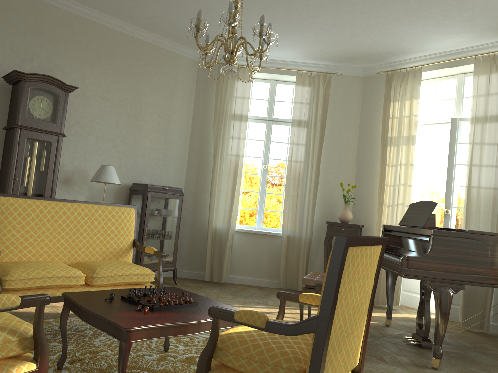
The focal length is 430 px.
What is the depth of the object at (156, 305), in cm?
283.2
